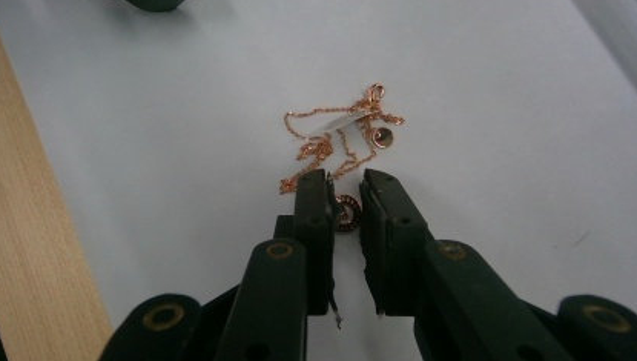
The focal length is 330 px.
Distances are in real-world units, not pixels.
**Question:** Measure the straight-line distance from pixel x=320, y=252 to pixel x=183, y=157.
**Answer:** 6.9 centimetres

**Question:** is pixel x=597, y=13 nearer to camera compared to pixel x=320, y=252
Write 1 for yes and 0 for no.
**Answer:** 0

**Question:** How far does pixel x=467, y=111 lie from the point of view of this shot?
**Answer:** 11.7 centimetres

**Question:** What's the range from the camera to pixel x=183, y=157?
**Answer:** 11.7 centimetres

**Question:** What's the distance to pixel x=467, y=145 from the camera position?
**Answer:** 11.5 centimetres

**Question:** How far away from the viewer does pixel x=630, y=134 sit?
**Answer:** 11.5 centimetres

